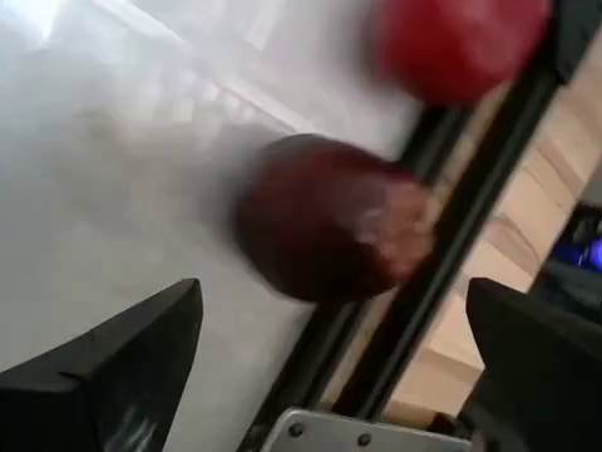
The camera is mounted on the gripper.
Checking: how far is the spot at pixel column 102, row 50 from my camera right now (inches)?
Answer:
Roughly 5.4in
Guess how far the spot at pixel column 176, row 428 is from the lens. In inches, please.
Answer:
Roughly 7.3in
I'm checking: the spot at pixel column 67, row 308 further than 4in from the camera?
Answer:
Yep
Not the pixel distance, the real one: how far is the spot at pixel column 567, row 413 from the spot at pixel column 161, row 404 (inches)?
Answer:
Roughly 3.0in
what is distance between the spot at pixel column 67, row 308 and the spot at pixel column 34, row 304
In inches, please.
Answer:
Roughly 0.4in
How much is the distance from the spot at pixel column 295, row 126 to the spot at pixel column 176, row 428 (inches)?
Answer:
Roughly 5.8in
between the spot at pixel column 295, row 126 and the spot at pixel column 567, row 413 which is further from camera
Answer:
The spot at pixel column 295, row 126
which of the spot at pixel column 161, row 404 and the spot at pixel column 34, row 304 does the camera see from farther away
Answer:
The spot at pixel column 34, row 304
